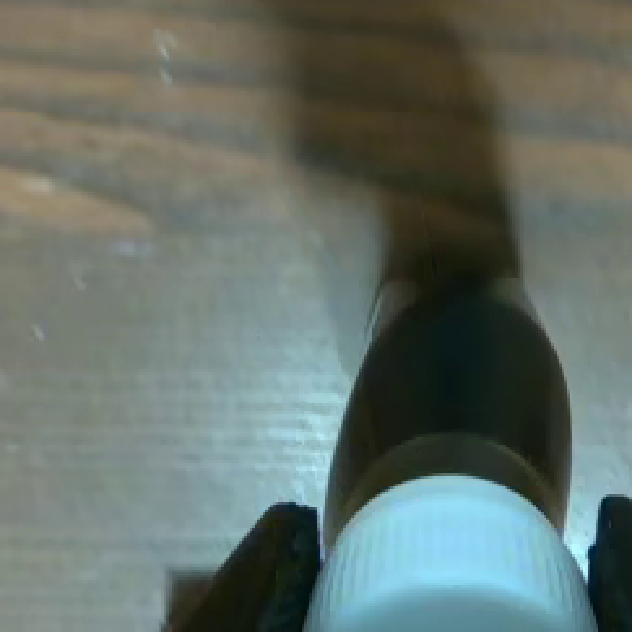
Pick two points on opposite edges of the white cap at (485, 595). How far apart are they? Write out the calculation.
Physical size ≈ 2.5 cm
Edges: (313, 595), (586, 595)
Size in pixels = 586 - 313 = 273 px
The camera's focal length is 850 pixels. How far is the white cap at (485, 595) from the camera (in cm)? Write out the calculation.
Distance = focal length * physical size / size in pixels = 850 * 2.5 / 273 = 7.8 cm
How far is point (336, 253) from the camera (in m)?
0.179
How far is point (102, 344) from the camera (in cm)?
18.2
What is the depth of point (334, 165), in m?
0.176
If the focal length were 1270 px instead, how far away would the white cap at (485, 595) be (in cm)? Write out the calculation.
Distance = focal length * physical size / size in pixels = 1270 * 2.5 / 273 = 11.6 cm
